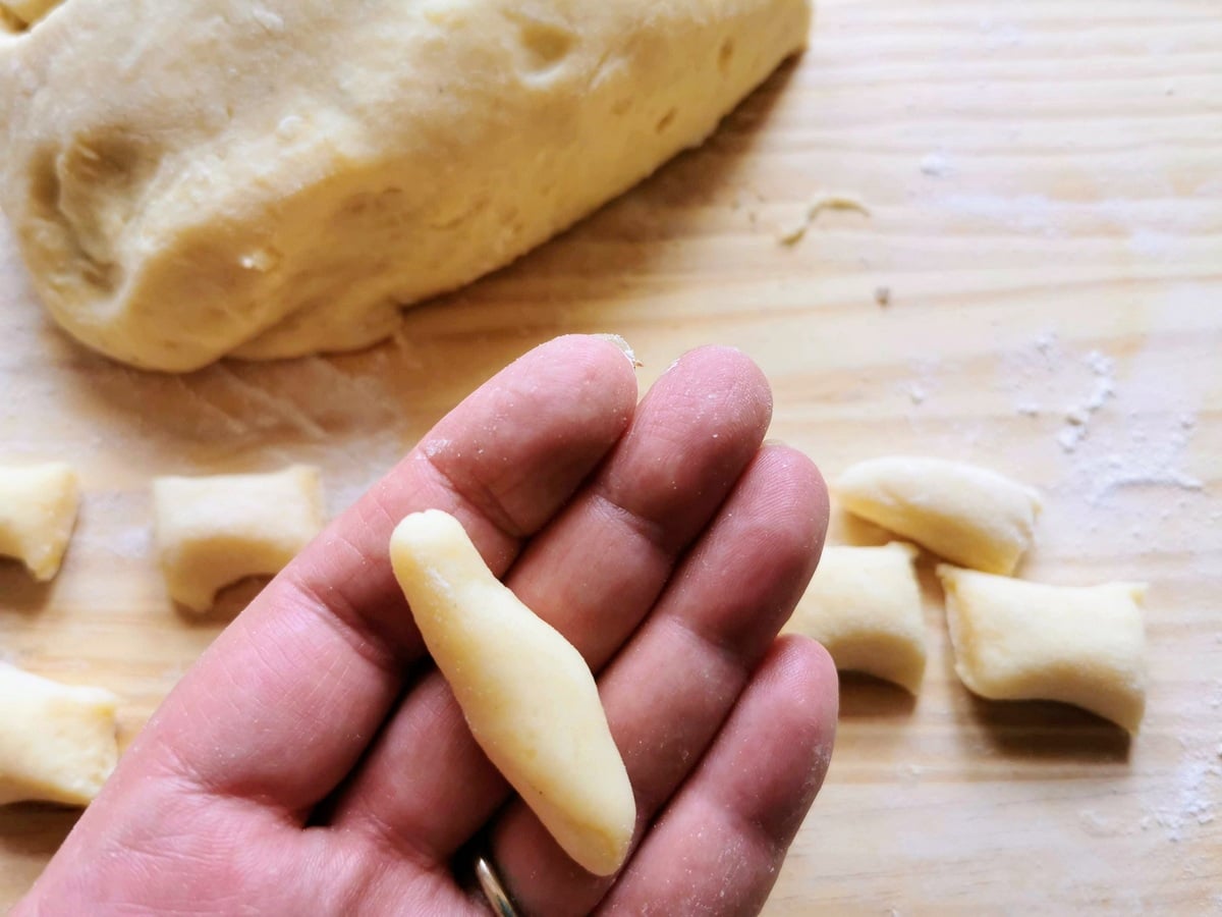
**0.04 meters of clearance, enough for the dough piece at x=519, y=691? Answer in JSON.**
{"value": true}

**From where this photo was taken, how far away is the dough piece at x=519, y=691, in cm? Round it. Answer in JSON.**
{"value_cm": 19}

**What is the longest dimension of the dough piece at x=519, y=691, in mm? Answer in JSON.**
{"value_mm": 50}

